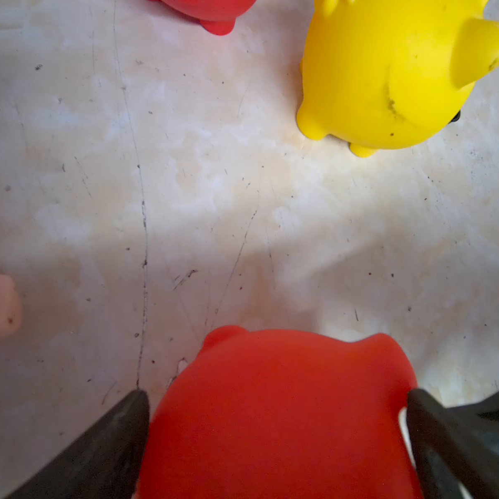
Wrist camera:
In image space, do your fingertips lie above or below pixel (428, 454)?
above

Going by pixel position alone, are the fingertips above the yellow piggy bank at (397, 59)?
no

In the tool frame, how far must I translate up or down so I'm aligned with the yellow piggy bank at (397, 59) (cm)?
up: 10.4

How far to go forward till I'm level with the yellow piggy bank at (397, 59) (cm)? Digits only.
11.6

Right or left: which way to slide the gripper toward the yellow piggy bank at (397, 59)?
right

